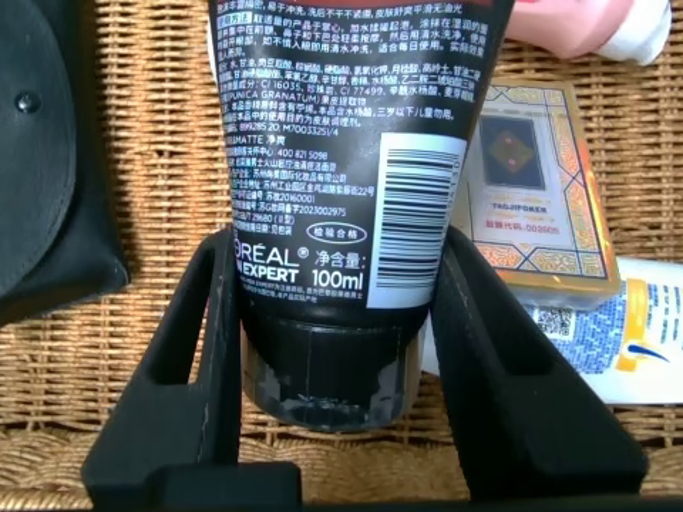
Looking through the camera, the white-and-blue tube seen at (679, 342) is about 18.4 cm away.
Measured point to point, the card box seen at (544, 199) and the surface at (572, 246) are 2.0 cm apart.
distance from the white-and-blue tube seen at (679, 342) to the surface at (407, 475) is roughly 11.4 cm
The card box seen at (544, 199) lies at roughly 17.5 cm from the camera.
